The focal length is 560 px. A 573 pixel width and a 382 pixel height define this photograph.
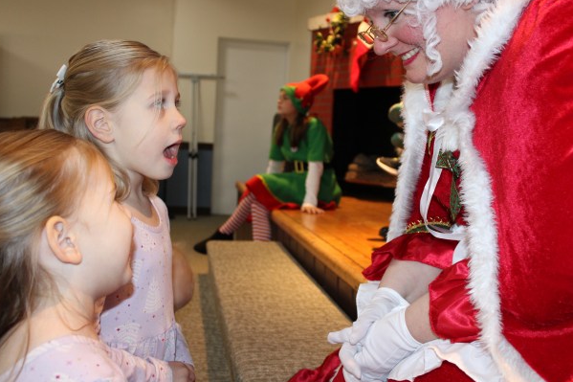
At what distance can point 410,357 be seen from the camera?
0.98 meters

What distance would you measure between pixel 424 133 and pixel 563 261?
20.0 inches

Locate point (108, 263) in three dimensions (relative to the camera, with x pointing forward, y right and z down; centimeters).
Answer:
(84, -26, 11)

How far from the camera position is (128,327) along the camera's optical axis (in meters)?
1.11

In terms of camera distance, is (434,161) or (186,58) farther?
(186,58)

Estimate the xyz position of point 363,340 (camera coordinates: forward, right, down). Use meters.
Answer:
(1.08, 0.15, 0.29)

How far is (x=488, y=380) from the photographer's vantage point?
87 cm

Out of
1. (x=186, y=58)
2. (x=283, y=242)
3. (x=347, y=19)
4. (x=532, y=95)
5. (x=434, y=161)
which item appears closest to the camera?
(x=532, y=95)

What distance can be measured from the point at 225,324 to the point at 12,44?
524cm

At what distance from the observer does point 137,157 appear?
1.13 metres

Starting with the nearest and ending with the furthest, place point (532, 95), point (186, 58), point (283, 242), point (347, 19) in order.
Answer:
point (532, 95), point (283, 242), point (347, 19), point (186, 58)

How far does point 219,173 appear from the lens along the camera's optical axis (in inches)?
250

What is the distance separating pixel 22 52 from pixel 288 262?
15.3 feet

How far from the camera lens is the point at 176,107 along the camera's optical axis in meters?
1.19

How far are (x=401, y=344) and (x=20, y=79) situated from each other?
19.7 feet

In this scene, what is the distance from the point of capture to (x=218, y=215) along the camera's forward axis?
638 centimetres

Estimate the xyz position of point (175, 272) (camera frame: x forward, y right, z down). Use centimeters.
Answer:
(135, -27, 19)

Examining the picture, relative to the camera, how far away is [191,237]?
5061 millimetres

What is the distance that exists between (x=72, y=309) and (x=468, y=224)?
66 cm

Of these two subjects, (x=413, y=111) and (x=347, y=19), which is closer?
(x=413, y=111)

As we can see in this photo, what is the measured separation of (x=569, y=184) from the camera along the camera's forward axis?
0.78 m

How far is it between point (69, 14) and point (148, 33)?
834mm
